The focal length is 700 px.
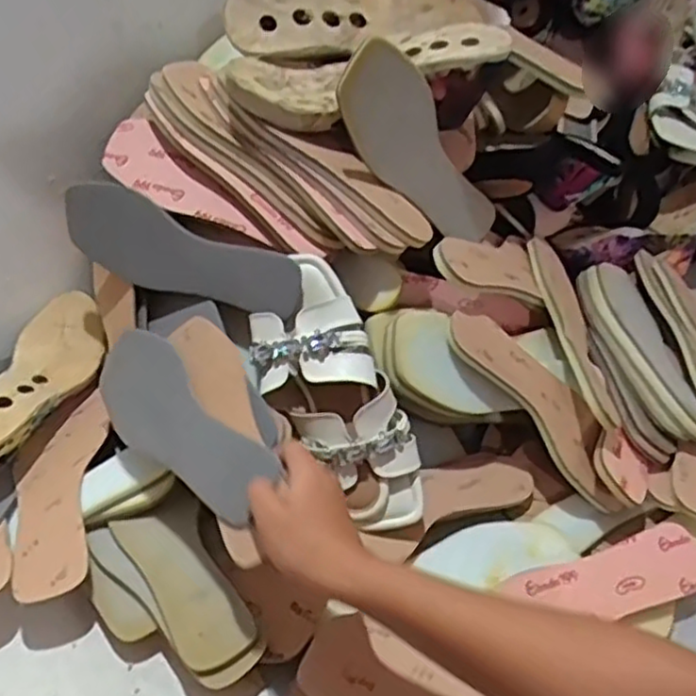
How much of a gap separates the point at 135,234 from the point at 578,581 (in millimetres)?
496

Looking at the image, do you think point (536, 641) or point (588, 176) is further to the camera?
point (588, 176)

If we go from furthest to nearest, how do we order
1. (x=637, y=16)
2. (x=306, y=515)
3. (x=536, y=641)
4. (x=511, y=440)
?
1. (x=637, y=16)
2. (x=511, y=440)
3. (x=306, y=515)
4. (x=536, y=641)

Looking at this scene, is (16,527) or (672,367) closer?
(16,527)

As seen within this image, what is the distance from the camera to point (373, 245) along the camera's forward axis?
1.975ft

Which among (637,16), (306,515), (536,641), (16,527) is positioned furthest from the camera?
(637,16)

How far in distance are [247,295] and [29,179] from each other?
0.823ft

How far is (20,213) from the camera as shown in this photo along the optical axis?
2.239ft

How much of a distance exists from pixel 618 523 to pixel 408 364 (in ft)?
0.835

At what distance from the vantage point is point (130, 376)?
594mm

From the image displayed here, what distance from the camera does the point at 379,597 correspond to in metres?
0.422

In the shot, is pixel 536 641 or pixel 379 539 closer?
pixel 536 641

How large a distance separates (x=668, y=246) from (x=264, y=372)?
56.2cm

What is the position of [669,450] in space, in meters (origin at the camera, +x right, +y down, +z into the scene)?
(0.305, 0.097, 0.664)

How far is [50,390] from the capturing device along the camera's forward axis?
0.672 meters

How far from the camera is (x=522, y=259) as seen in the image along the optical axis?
0.717m

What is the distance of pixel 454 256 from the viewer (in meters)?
0.616

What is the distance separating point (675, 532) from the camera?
0.622m

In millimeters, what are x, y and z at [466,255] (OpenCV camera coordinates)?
(106, -83, 629)

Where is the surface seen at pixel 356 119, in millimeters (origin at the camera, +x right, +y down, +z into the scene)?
(7, -191, 584)

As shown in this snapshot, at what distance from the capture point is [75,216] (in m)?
0.659

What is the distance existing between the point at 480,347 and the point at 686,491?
243mm

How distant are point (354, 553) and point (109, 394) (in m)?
0.286
